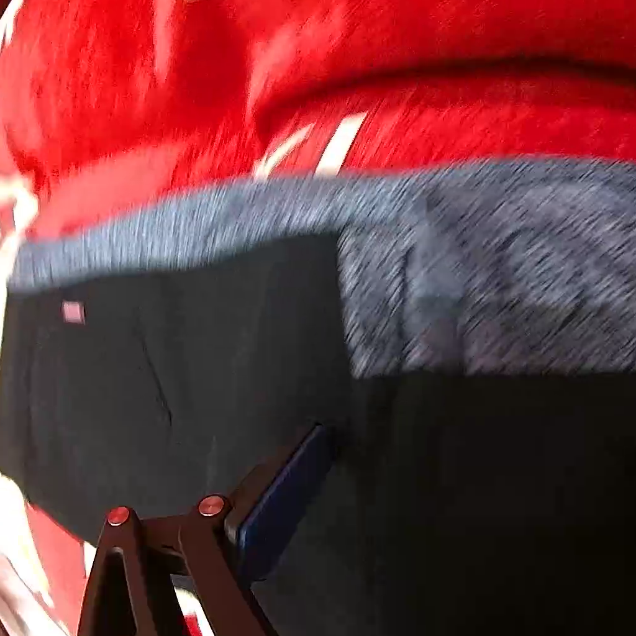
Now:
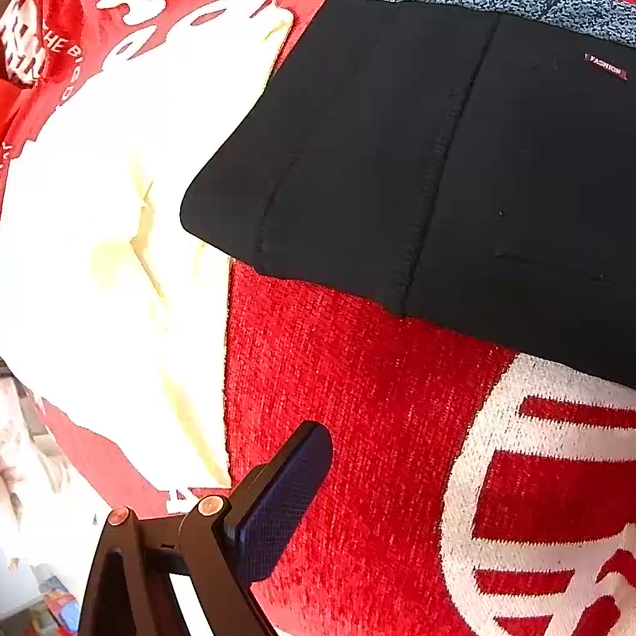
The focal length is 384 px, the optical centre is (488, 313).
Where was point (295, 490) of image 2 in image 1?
on the gripper
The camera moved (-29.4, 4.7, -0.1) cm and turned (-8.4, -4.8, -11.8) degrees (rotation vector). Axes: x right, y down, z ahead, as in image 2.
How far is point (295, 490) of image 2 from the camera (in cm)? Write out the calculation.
Same point in image 1: it moves with the camera, so can't triangulate
Estimated depth ≈ 8.3 cm
